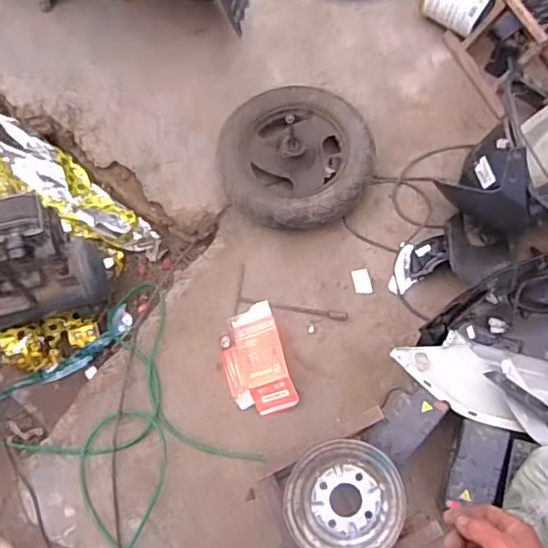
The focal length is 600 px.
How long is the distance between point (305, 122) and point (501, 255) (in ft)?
1.983

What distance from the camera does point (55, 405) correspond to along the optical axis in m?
1.581

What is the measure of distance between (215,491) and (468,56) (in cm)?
134.3

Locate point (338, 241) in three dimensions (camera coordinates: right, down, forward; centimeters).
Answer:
(16.9, -8.0, 150.9)

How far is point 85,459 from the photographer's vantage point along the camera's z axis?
144.4cm

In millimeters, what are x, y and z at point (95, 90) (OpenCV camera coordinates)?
(-479, -498, 1718)

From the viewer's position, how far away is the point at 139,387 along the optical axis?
147.9 centimetres

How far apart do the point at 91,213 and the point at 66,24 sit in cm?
52.5

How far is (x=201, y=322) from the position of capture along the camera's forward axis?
151.8 centimetres

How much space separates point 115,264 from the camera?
172.0 centimetres

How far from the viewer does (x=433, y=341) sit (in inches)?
51.60

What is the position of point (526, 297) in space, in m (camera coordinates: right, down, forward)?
(0.587, 0.057, 1.337)

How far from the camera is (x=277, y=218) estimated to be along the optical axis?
57.06 inches

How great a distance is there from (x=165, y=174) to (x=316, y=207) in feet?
1.554

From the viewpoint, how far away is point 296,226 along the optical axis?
1.465 meters

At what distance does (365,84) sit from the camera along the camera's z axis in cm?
167.4

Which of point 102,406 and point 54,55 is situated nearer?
point 102,406

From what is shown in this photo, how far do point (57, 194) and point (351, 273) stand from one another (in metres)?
0.896

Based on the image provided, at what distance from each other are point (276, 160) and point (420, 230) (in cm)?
39.6
